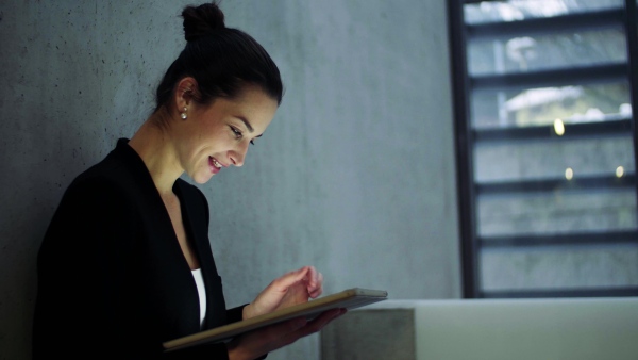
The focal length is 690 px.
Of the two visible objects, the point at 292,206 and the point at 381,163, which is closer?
the point at 292,206

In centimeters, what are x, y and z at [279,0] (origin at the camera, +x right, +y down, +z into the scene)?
(-14, -61, 234)

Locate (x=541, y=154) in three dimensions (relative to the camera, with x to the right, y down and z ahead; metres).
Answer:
(1.31, -0.15, 4.04)

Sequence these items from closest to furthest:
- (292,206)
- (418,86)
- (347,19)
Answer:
1. (292,206)
2. (347,19)
3. (418,86)

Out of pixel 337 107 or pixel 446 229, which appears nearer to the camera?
pixel 337 107

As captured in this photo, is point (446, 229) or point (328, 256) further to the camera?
point (446, 229)

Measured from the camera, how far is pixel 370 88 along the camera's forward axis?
309 cm

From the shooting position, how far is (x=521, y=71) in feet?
13.5

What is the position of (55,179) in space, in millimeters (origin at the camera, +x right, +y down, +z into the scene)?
(-504, -1, 1320)

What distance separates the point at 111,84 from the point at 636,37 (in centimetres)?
339

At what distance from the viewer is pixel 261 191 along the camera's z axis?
2170 millimetres

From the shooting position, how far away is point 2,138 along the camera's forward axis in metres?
1.18

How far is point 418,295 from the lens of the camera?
11.3 feet

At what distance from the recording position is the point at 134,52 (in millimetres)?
1595

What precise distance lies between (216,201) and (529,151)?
2.63m

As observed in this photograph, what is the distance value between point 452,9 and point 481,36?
0.81 ft

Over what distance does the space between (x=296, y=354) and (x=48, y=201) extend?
121 centimetres

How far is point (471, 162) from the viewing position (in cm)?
419

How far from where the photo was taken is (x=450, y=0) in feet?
13.9

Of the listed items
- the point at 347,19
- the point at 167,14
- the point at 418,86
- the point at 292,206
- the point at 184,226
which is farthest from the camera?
the point at 418,86

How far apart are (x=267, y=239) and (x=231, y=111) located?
89cm

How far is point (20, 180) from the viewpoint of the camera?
1.23m

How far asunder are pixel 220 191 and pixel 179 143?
2.00 ft
